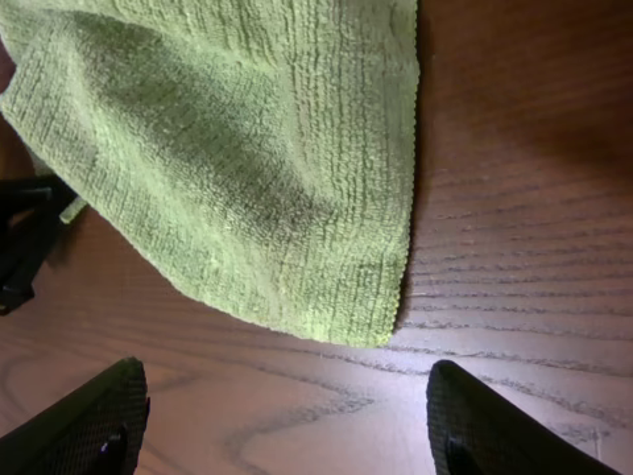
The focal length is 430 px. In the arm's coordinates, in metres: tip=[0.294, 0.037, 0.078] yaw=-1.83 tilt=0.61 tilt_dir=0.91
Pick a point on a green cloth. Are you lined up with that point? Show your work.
Green cloth: pixel (215, 112)
Where the gripper would land if it went straight down: (403, 289)
Offset right in the image ≈ -0.092 m
Offset up in the image ≈ 0.069 m
Image right, in the arm's axes = (cos(yaw), sin(yaw)) = (cos(-1.83), sin(-1.83)) = (-0.256, -0.967)
Image up, in the arm's axes = (-sin(yaw), cos(yaw)) = (0.967, -0.256)
Move = offset right × image right + offset up × image up = -0.092 × (-0.256, -0.967) + 0.069 × (0.967, -0.256) = (0.090, 0.071) m
New position = tip + move = (0.294, 0.037) + (0.090, 0.071) = (0.384, 0.108) m
Distance to move = √(0.090² + 0.071²) = 0.115 m
Lined up (within 0.02 m)? 0.115 ≥ 0.02, so no
